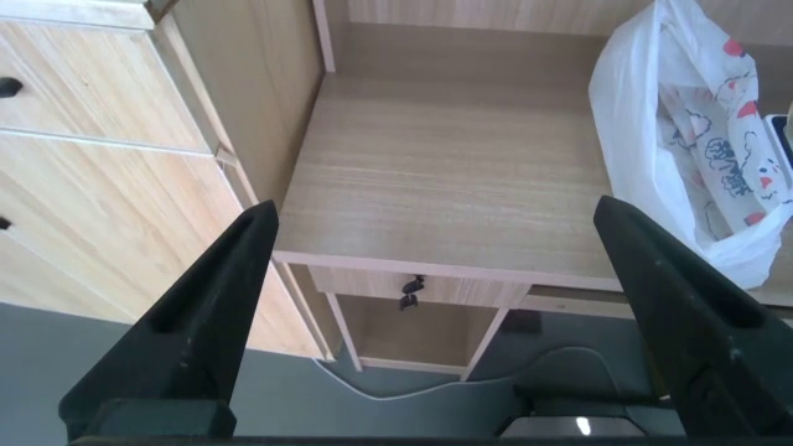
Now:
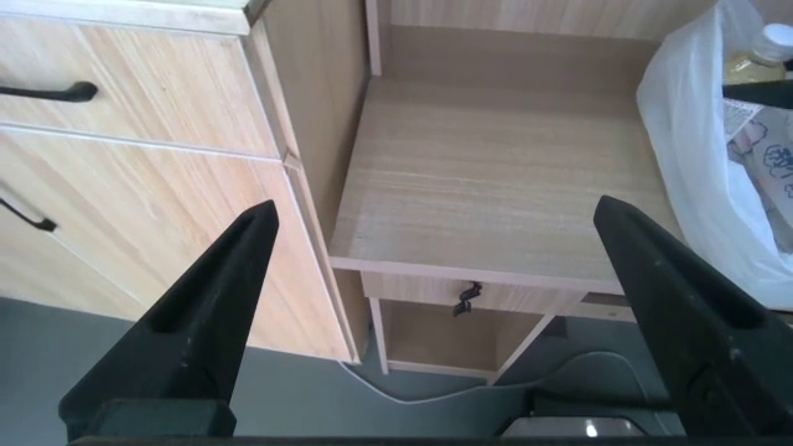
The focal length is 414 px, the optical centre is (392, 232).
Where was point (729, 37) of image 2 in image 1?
[672, 31]
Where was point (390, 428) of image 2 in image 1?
[363, 424]
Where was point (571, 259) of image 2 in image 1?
[510, 251]
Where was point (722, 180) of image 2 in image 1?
[649, 167]
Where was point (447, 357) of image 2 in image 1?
[419, 353]
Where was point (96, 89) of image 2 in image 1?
[20, 85]
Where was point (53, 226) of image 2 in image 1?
[7, 224]
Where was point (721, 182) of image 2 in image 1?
[648, 173]
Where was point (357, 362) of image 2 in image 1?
[331, 359]
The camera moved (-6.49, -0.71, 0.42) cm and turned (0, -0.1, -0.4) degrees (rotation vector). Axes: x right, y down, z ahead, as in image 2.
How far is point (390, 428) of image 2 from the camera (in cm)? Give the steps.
In image 1: (363, 424)
Lens distortion: small
With the camera's turn undone = (363, 424) rotated by (0, 0.1, 0.4) degrees = (362, 424)
Shift in x = 362 − 390 = -28 px
Pixels from centre = 362 − 392 = -30 px
Depth = (focal length × move right − pixels from centre × move ahead) ÷ shift = (414 × (-6.49) − (-30) × 0.42) ÷ (-28) = (-2686.86 − (-12.6)) ÷ (-28) = -2674.26 ÷ (-28) = 95.5 cm
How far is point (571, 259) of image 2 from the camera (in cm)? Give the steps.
In image 1: (510, 251)
Lens distortion: small
With the camera's turn undone = (510, 251) rotated by (0, 0.1, 0.4) degrees = (511, 252)
Shift in x = 511 − 571 = -60 px
Pixels from centre = 511 − 392 = 119 px
Depth = (focal length × move right − pixels from centre × move ahead) ÷ shift = (414 × (-6.49) − 119 × 0.42) ÷ (-60) = (-2686.86 − 49.98) ÷ (-60) = -2736.84 ÷ (-60) = 45.6 cm
